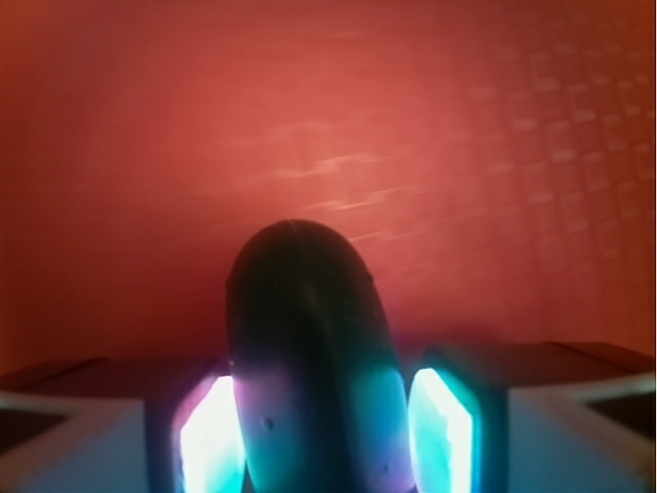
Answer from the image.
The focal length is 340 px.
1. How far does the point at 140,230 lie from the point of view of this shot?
The z-distance from the camera to the point at 140,230 is 8.9 centimetres.
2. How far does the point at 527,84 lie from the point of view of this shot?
The z-distance from the camera to the point at 527,84 is 9.8 centimetres.
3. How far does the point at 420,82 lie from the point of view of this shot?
The z-distance from the camera to the point at 420,82 is 9.5 centimetres.
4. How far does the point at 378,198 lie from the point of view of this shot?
The z-distance from the camera to the point at 378,198 is 9.5 centimetres.
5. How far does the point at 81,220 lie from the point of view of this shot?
The z-distance from the camera to the point at 81,220 is 8.7 centimetres.
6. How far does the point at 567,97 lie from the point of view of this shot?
The z-distance from the camera to the point at 567,97 is 9.9 centimetres.
